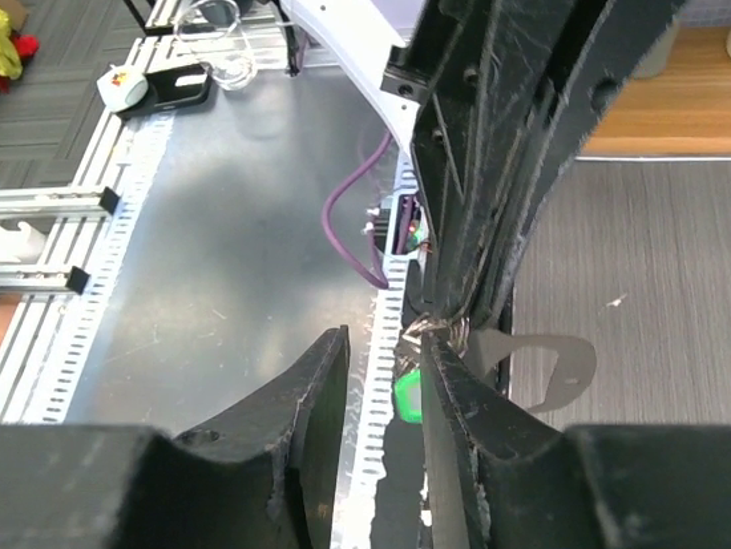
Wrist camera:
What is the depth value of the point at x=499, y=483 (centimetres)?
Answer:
~5 cm
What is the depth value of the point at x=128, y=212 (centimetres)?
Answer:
~69 cm
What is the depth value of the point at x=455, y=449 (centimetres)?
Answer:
~7 cm
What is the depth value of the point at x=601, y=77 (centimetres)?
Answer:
~14 cm
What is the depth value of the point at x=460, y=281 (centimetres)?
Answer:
~16 cm
